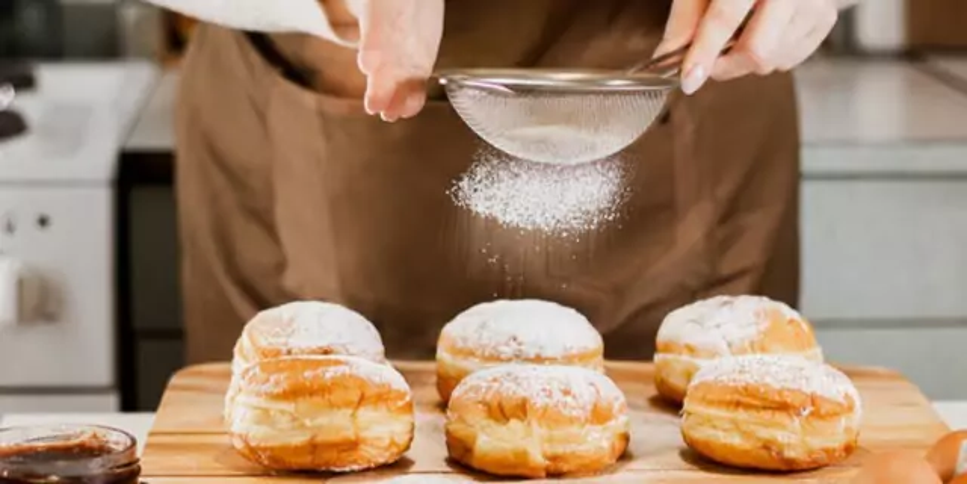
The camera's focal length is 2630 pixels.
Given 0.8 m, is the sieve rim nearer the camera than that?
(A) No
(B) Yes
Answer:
A
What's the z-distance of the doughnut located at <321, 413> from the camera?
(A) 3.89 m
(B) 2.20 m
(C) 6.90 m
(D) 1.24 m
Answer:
D
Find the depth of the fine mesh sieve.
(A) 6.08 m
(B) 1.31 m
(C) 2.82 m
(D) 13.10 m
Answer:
B
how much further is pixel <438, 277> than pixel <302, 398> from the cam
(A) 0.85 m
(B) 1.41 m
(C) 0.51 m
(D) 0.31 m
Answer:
D
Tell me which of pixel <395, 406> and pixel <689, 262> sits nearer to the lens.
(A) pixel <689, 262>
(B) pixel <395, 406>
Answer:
B
